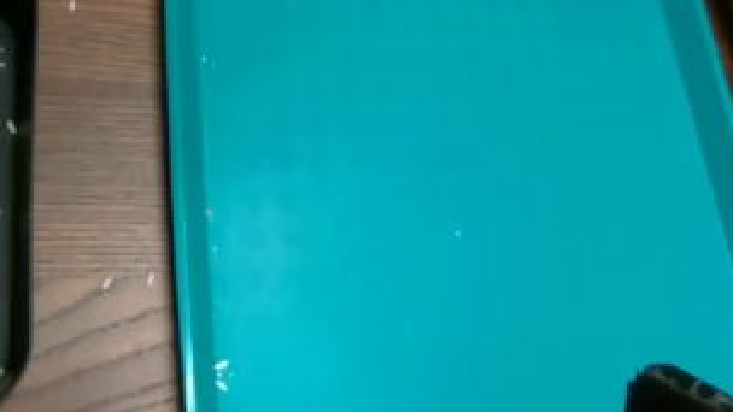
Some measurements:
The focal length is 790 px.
Length of the straight line joining the surface at column 635, row 152 and the surface at column 534, row 18?
Answer:
roughly 0.088 m
Length of the straight line joining the surface at column 321, row 165 and the surface at column 88, row 138?
Answer:
roughly 0.108 m
Length of the straight line joining the surface at column 579, row 104 and the surface at column 47, row 85?
Answer:
roughly 0.272 m
Check: the surface at column 88, row 138 nearer than 0.15 m to camera? (yes/no)
Answer:
no
